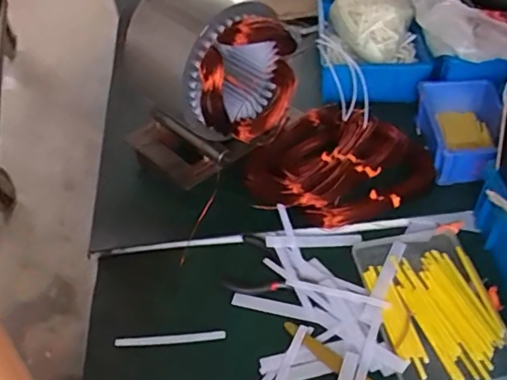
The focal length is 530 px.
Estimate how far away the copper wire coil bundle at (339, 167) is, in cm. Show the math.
Edge pixels: (245, 170), (434, 170)
Real size ≈ 22.8 cm
Apparent size = 434 - 245 = 189 px
Distance from the camera = focal length * real size / apparent size = 530 * 22.8 / 189 = 63.9 cm
